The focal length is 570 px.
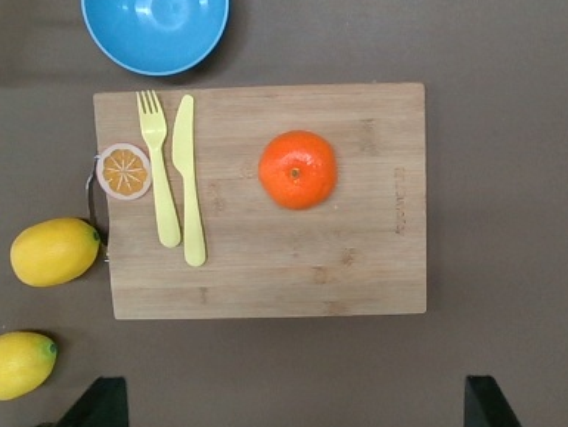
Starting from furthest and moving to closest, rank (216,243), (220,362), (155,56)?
(220,362) > (216,243) > (155,56)

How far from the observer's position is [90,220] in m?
0.618

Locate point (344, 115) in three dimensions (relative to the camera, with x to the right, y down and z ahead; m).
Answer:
(0.060, -0.096, 0.558)

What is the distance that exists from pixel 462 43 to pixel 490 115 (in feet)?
0.255

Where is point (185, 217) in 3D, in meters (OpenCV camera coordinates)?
(-0.099, 0.004, 0.591)

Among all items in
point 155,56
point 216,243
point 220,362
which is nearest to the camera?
point 155,56

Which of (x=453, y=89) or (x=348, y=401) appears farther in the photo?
(x=348, y=401)

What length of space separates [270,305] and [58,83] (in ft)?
1.027

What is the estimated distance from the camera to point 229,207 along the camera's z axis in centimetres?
58.8

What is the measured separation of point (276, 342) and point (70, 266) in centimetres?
22.4

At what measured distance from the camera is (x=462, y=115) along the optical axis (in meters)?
0.558

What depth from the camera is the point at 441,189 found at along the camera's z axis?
0.576 metres

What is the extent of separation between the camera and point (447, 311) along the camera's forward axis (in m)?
0.602

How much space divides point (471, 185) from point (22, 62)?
1.550 feet

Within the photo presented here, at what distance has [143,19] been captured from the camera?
0.557m

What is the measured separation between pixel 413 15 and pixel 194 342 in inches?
16.19

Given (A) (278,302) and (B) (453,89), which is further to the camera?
(A) (278,302)

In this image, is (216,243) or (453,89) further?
(216,243)

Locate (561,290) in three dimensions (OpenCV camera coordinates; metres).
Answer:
(0.292, 0.081, 0.585)

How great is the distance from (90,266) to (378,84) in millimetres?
356

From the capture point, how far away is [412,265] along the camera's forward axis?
58.2 centimetres

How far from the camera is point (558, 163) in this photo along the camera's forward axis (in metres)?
0.558

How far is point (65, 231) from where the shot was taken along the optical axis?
58.2 centimetres
